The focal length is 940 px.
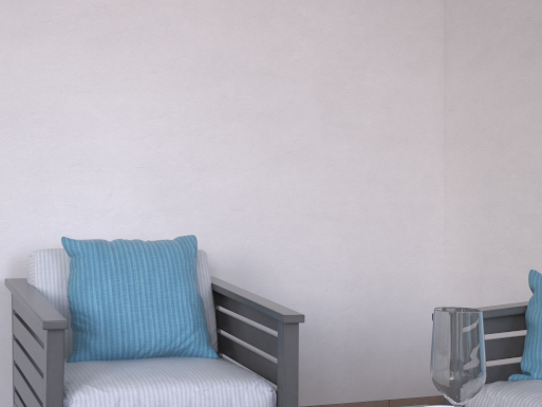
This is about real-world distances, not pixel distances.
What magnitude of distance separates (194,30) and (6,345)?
1.42m

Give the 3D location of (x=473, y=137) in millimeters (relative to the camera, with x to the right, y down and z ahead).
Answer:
(859, -282, 4117)

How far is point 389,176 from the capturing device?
163 inches

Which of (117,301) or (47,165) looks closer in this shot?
(117,301)

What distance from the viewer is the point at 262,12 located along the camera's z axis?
3844mm

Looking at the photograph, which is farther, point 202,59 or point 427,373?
point 427,373

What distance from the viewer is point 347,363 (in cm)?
404

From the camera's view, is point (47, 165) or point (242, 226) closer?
point (47, 165)

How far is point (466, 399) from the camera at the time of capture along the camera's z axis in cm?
159

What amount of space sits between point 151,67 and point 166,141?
294 millimetres

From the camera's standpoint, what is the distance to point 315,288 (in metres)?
3.96

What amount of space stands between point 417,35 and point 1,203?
6.55 ft

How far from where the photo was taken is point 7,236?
3.34 meters

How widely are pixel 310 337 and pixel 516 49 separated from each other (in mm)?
1441

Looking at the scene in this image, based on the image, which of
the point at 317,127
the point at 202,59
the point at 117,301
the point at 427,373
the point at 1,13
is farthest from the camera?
the point at 427,373

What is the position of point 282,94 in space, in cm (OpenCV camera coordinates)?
(5, -45, 389)

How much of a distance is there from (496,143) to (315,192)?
2.52 feet

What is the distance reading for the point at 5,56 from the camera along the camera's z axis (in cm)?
333

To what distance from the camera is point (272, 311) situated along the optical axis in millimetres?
2930

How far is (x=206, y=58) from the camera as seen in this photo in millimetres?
3722

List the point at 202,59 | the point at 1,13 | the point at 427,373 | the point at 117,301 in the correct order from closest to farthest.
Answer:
the point at 117,301
the point at 1,13
the point at 202,59
the point at 427,373

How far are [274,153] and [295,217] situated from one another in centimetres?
28

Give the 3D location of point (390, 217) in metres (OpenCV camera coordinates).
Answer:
(0.51, 0.06, 4.14)
